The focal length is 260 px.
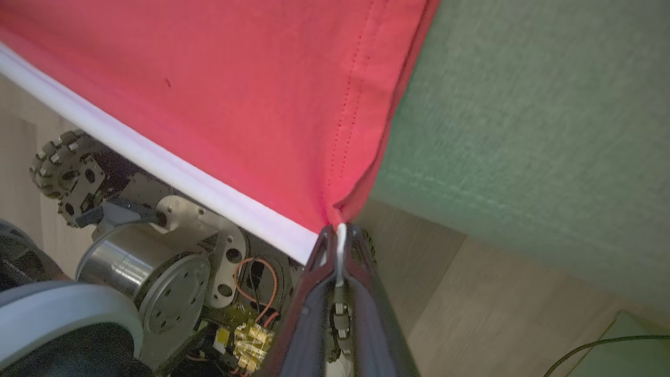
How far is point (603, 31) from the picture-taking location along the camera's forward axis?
0.274ft

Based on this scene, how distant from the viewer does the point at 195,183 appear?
0.498ft
